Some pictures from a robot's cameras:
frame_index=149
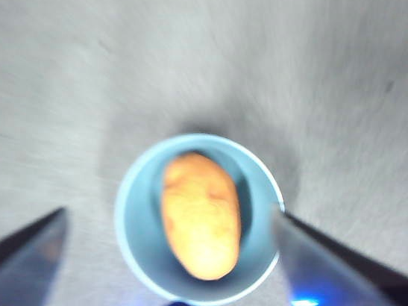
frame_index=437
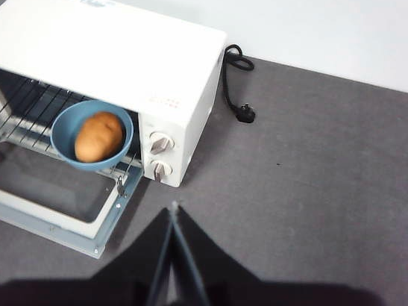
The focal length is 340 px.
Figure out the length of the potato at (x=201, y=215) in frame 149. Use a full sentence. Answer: The actual length of the potato at (x=201, y=215) in frame 149 is close to 9.1 cm.
